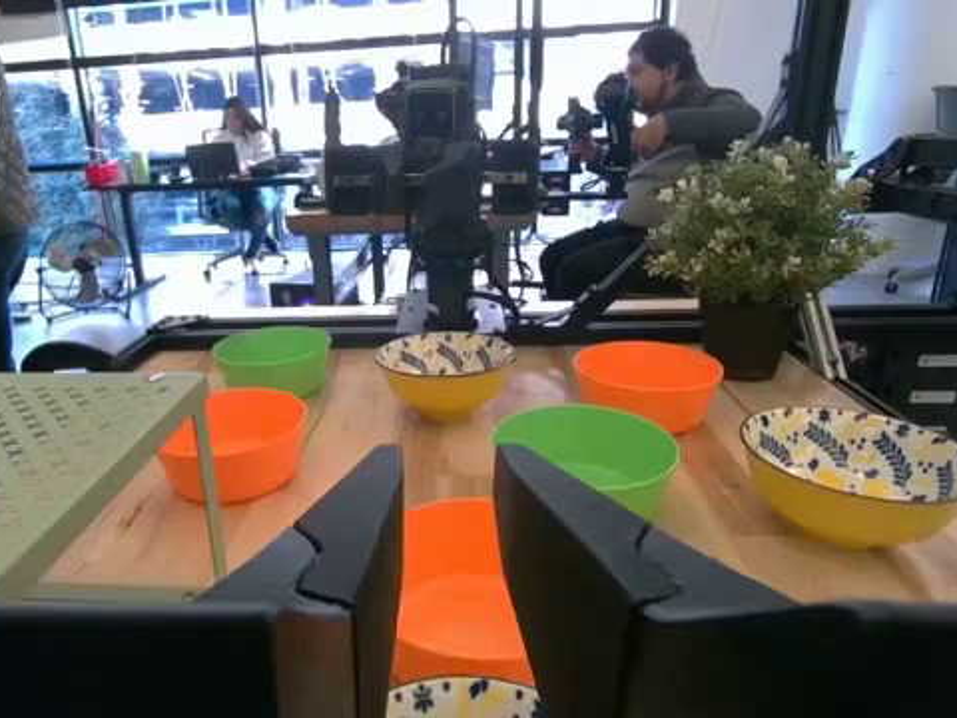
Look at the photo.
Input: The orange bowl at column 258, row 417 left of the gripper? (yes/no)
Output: yes
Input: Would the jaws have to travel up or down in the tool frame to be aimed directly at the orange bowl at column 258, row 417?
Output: Shift down.
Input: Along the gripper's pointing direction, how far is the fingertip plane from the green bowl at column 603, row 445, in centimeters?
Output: 31.7 cm ahead.
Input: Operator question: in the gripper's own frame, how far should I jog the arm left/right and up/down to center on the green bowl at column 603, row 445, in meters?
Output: The gripper should go 0.138 m right and 0.156 m down.
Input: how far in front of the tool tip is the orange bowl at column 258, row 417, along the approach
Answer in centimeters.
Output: Something like 39.2 cm.
